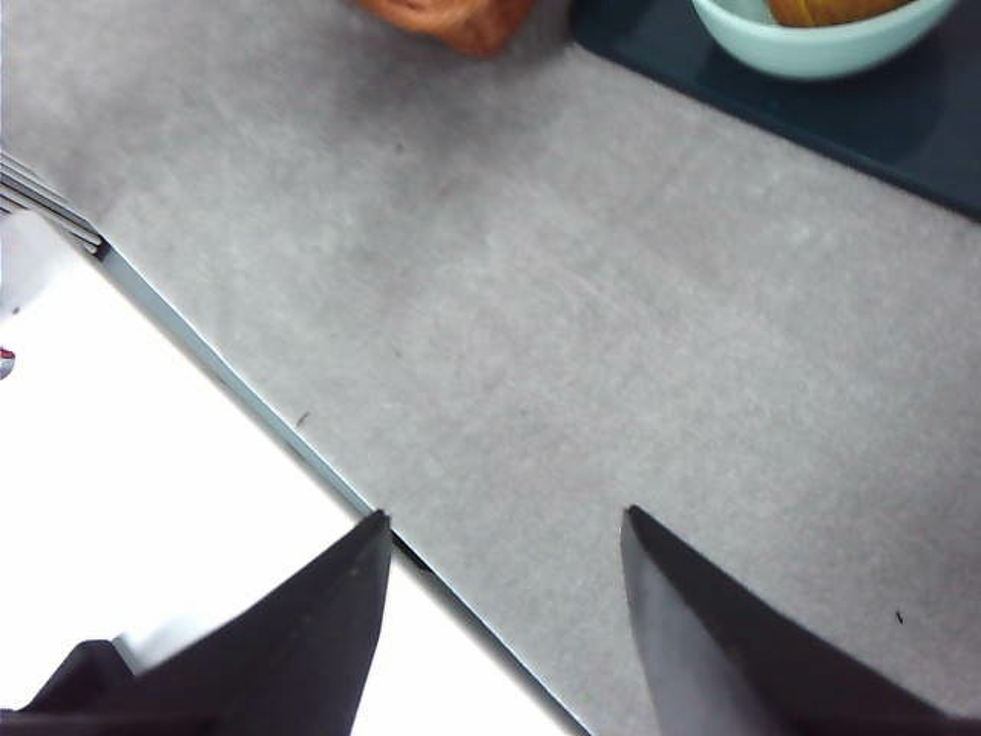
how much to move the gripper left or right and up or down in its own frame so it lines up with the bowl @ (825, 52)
right: 12.5 centimetres and up: 8.8 centimetres
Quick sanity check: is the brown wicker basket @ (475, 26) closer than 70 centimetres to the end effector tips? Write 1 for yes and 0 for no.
1
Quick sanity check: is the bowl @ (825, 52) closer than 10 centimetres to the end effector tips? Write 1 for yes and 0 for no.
0
